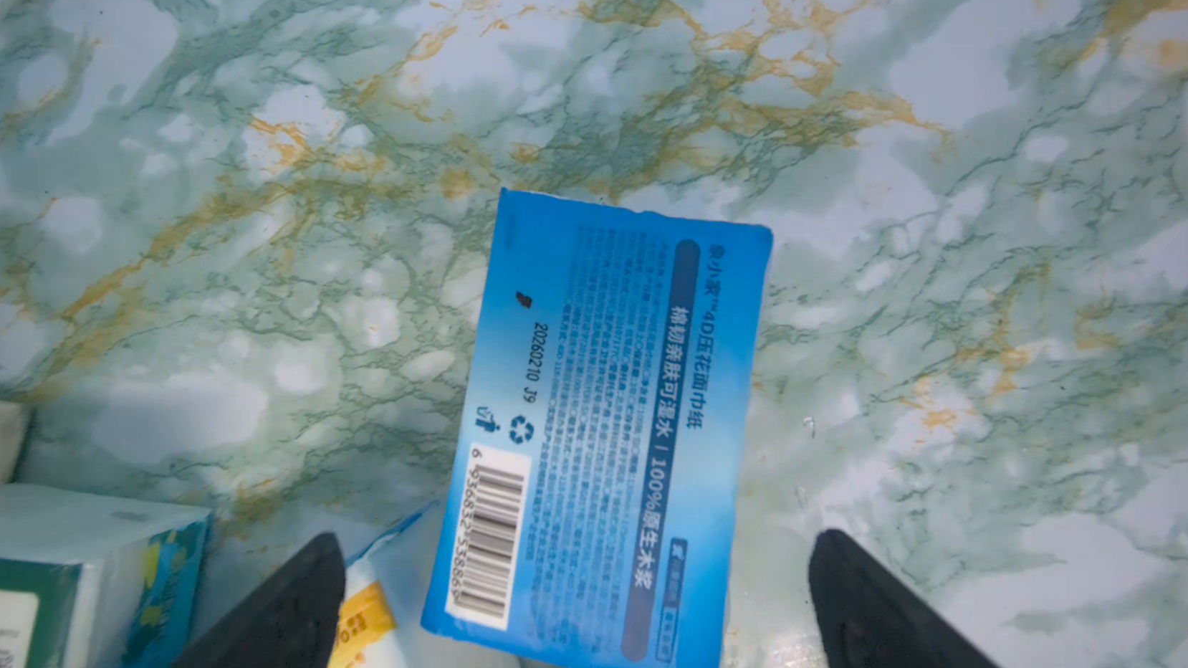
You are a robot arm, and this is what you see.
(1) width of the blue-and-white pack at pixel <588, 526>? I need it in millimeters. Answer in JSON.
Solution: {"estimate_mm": 83}
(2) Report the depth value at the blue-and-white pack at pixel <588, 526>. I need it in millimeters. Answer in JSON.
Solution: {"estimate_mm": 139}
